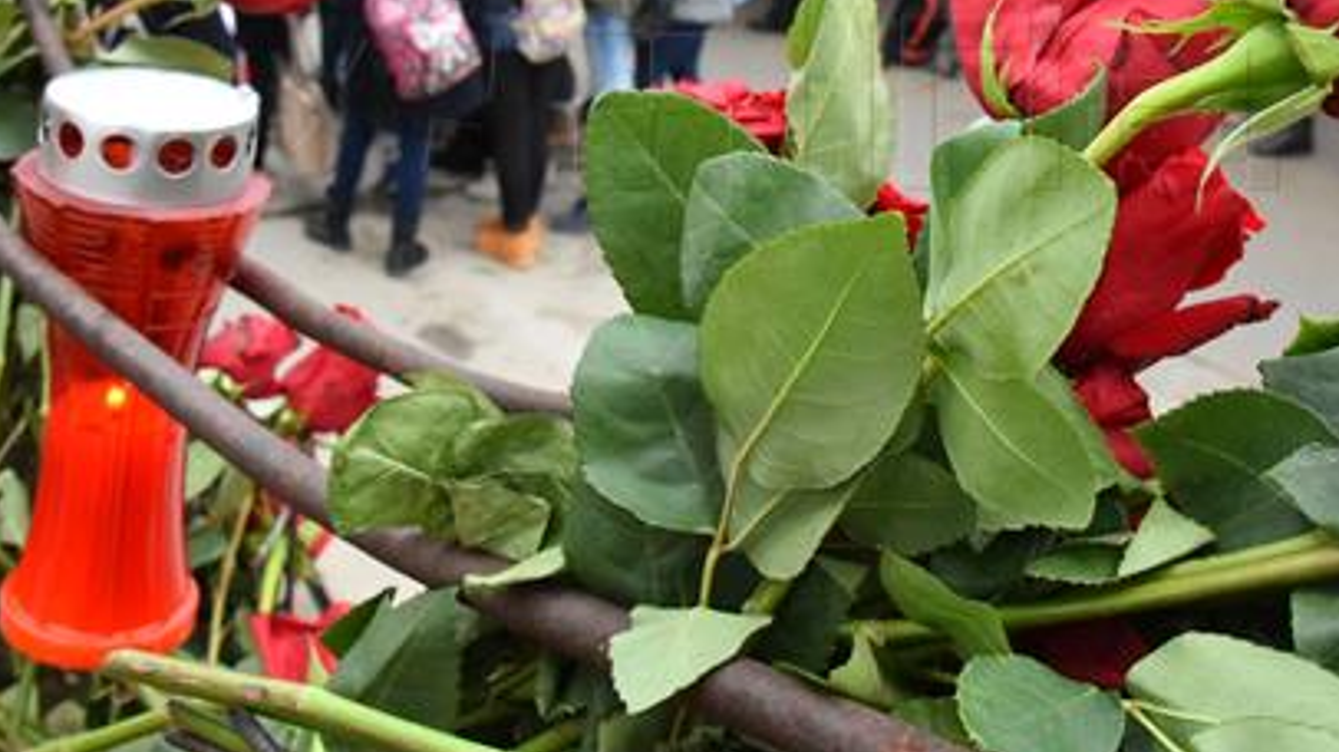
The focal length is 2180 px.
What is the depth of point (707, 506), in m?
0.670
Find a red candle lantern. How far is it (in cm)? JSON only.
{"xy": [163, 275], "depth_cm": 83.3}
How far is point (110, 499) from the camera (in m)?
0.888
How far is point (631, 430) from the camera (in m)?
0.673
